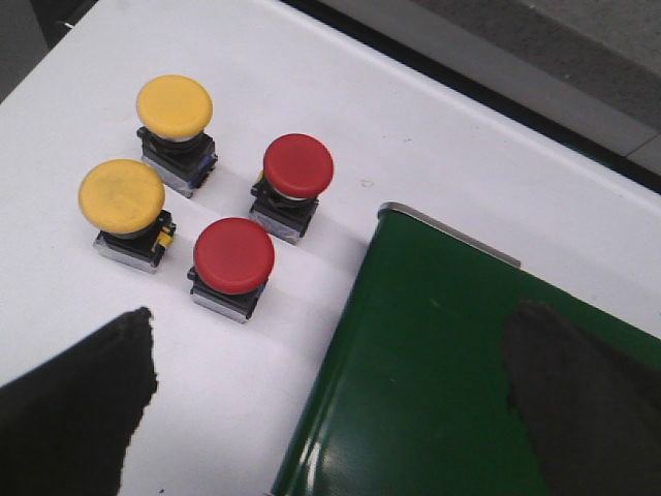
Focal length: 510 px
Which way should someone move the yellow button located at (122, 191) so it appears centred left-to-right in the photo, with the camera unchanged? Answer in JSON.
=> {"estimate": "right"}
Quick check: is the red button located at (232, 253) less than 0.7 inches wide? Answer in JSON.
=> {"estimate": false}
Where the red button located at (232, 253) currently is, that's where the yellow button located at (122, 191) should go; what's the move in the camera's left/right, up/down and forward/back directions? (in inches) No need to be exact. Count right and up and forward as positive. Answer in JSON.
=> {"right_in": 2, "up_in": -1, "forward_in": 0}
